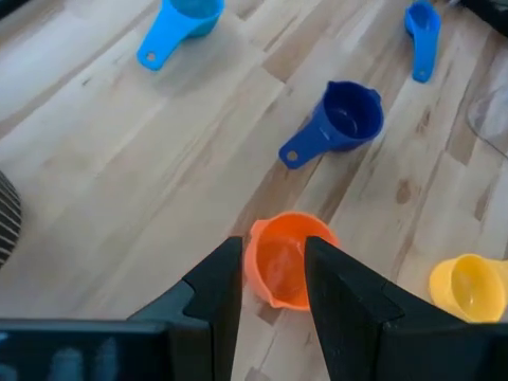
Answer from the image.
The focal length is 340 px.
Suppose a robot must pull the dark blue cup at (356, 102), not push it, so it lines up with the image centre. Which side of the dark blue cup at (356, 102) should the gripper hold, right or left?
a) right
b) left

b

Is the dark blue cup at (356, 102) lost if only the left half of the frame is kept?
a) yes
b) no

a

Someone directly behind the camera, looking where it looks, wants to face the yellow cup at (475, 284). Should they turn right or left?
a) left
b) right

b

Stitching this image onto the left end of a panorama, would the yellow cup at (475, 284) sit nearer the stitch line than the far edge?
a) yes
b) no

a

If detections are sorted by top-left-origin y in descending order, which comes first, the dark blue cup at (356, 102) or the orange measuring cup at (273, 254)?
a) the dark blue cup
b) the orange measuring cup

b

